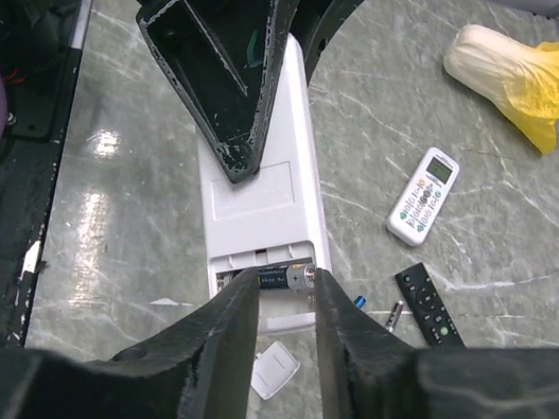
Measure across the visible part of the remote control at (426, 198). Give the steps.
Physical size ≈ 4.8 cm
Edge pixels: (406, 187), (440, 206)
Apparent size = √((440 - 406)² + (206 - 187)²) = 39 px
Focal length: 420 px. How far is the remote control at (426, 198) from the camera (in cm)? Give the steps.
Distance from the camera = focal length · physical size / apparent size = 420 · 4.8 / 39 = 51.7 cm
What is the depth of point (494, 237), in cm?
54.0
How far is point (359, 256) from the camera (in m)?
0.48
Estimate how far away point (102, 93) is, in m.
0.45
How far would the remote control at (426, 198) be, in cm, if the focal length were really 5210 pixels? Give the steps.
Distance from the camera = focal length · physical size / apparent size = 5210 · 4.8 / 39 = 641.2 cm
